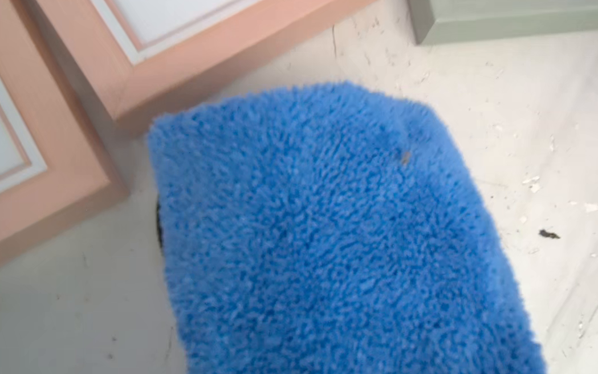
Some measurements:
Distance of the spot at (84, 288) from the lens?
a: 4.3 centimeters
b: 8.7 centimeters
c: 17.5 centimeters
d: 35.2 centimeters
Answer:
c
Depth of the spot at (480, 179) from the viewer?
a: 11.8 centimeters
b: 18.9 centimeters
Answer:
b
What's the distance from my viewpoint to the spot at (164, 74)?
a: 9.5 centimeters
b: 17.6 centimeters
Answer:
b
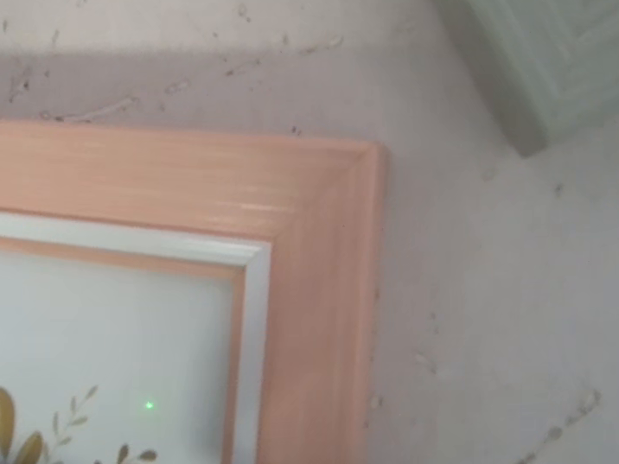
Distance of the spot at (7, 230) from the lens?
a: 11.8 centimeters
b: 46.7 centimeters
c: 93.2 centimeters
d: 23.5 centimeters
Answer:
a
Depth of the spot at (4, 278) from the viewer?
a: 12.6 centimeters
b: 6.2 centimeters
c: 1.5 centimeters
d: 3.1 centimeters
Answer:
a
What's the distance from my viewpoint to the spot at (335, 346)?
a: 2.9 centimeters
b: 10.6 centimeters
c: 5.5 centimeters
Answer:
b
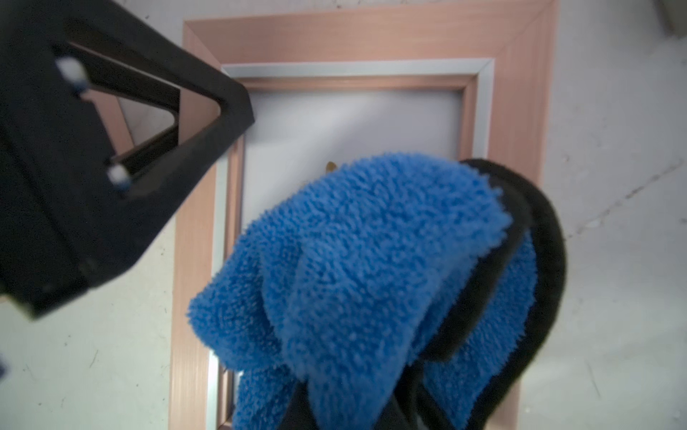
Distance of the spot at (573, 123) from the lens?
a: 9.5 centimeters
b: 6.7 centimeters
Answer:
a
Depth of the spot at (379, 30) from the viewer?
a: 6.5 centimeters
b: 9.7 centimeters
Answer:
b
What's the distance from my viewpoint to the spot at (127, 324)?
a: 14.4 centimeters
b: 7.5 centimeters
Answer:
a
